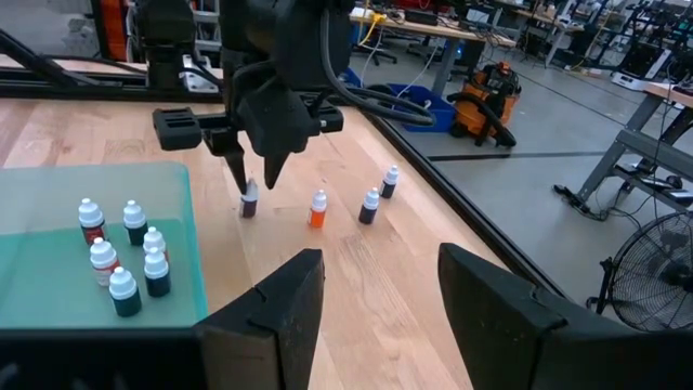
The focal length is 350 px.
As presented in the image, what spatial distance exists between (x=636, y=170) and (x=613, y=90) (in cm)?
386.0

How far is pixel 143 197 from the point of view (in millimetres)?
359

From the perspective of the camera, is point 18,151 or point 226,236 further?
point 18,151

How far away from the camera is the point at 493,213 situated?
2058 mm

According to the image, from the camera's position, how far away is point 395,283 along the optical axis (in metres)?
0.372

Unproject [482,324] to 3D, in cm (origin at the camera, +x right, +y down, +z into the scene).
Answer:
(3.0, 2.9, 7.8)

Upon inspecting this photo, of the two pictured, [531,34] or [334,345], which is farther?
[531,34]

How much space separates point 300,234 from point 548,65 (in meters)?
6.751

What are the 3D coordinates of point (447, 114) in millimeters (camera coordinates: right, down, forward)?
(797, -664, 2800)

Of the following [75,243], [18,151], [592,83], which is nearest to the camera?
[75,243]

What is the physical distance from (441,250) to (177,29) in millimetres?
583

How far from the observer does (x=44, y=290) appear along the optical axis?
0.287 meters

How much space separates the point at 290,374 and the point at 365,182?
1.497 ft

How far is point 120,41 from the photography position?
7.635 feet

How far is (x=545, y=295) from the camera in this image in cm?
7.0

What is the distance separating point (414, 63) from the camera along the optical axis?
13.412 ft

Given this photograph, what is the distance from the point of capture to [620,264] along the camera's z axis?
132.9cm
